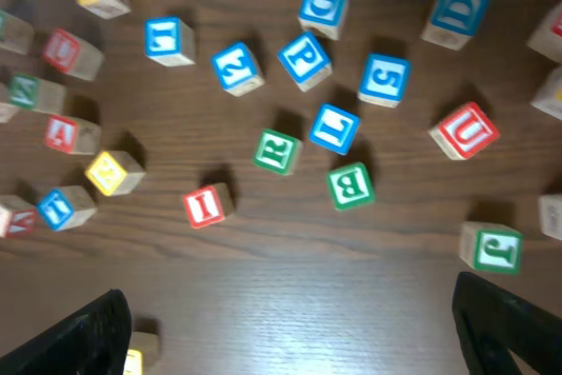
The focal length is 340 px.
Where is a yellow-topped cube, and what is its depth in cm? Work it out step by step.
Pixel: (114, 173)
Endpoints: (97, 155), (132, 190)
Span in the image = √((132 - 97)² + (190 - 155)²) = 49 px
True span ≈ 4.2 cm
Distance from the camera = focal length × true span / span in the image = 340 × 4.2 / 49 = 29.1 cm
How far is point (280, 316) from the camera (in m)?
0.31
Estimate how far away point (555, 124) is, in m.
0.25
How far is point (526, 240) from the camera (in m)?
0.26
